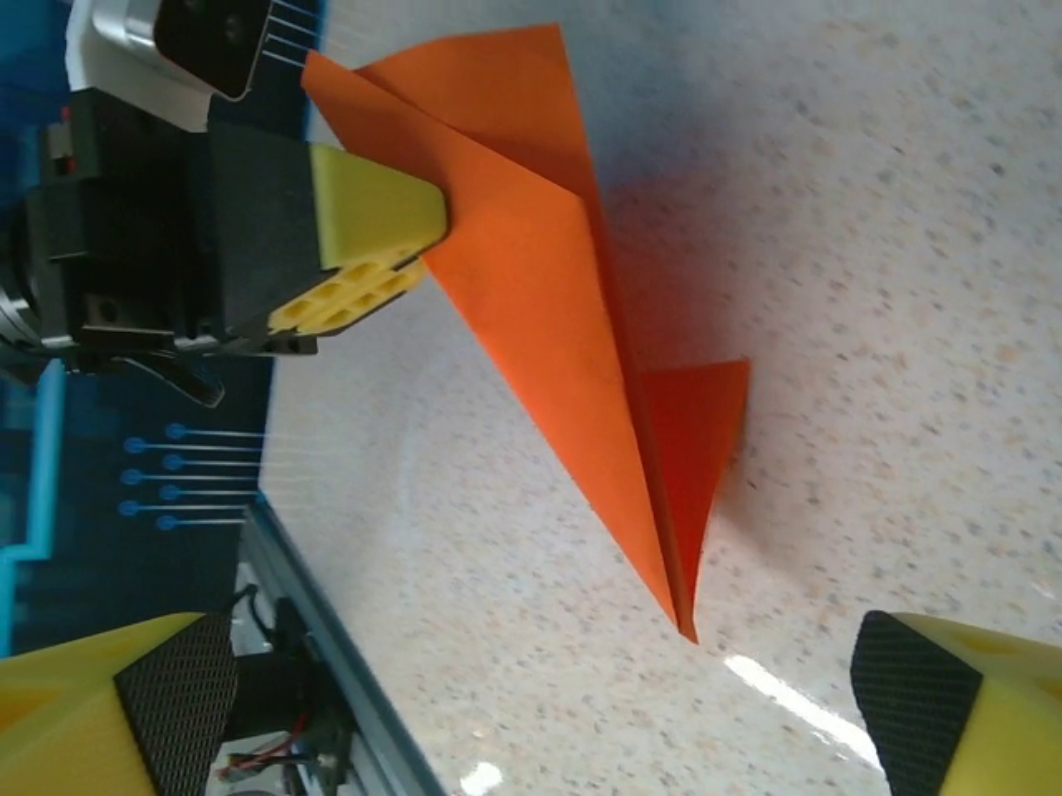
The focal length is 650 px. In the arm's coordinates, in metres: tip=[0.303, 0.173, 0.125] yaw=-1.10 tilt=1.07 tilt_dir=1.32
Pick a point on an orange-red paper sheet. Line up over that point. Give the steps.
Orange-red paper sheet: at (473, 115)
Spot straight below the gripper: (927, 583)
Error right in the picture ≈ -0.075 m
Error up in the picture ≈ 0.136 m
Picture right, in the arm's axes = (cos(yaw), sin(yaw)) = (cos(-1.10), sin(-1.10)) = (0.454, -0.891)
Picture up, in the arm's axes = (-sin(yaw), cos(yaw)) = (0.891, 0.454)
Move = error right * picture right + error up * picture up = -0.075 * (0.454, -0.891) + 0.136 * (0.891, 0.454) = (0.087, 0.129) m
Goal = tip + move = (0.303, 0.173) + (0.087, 0.129) = (0.390, 0.302) m
Distance to move = sqrt(0.087^2 + 0.129^2) = 0.156 m
Lined up before moving (within 0.02 m)? 0.156 >= 0.02, so no
